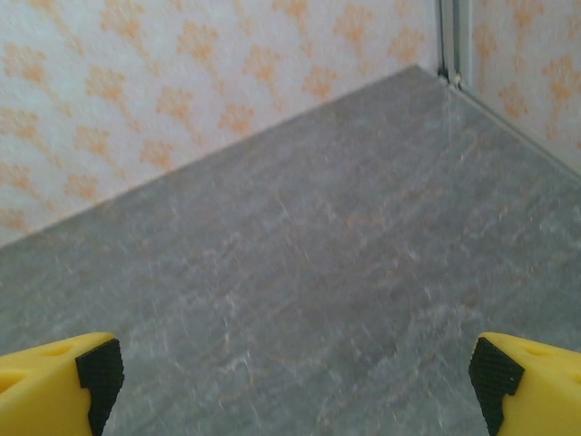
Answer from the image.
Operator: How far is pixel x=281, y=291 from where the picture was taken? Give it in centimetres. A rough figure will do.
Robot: 36
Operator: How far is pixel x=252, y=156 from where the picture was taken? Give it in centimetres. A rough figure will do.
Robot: 54
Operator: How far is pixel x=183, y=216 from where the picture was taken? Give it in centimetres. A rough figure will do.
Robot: 50
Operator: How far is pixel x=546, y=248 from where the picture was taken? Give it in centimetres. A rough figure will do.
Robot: 30
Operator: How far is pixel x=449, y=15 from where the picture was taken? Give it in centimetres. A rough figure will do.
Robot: 50
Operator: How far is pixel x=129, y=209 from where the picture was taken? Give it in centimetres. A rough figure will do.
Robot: 56
